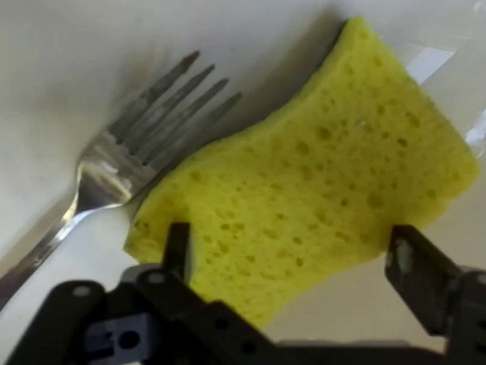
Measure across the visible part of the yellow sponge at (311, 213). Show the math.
Real span ≈ 6.8 cm
Endpoints: (241, 131), (356, 265)
Span in the image = √((356 - 241)² + (265 - 131)²) = 177 px
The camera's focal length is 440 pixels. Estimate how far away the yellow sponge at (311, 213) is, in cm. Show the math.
Distance = focal length × real span / span in the image = 440 × 6.8 / 177 = 16.9 cm
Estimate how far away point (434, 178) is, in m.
0.157
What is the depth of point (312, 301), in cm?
20.2
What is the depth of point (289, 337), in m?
0.210
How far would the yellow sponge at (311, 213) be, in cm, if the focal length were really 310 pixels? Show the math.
Distance = focal length × real span / span in the image = 310 × 6.8 / 177 = 11.9 cm
